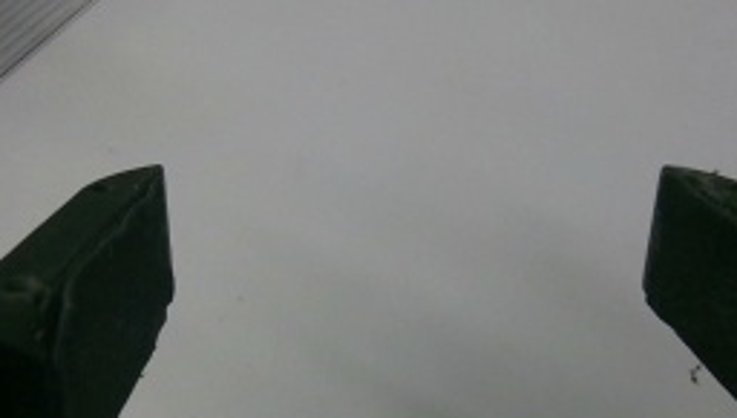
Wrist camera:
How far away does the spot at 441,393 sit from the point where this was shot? Maybe 15.4 centimeters.
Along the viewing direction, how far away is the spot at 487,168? I'd estimate 18.8 centimeters.
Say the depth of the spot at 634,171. Approximately 17.7 centimeters.
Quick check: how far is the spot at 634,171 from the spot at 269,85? Around 13.0 centimeters, point to point.
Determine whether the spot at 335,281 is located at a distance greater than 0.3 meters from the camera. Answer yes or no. No
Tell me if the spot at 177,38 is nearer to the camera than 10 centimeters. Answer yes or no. No
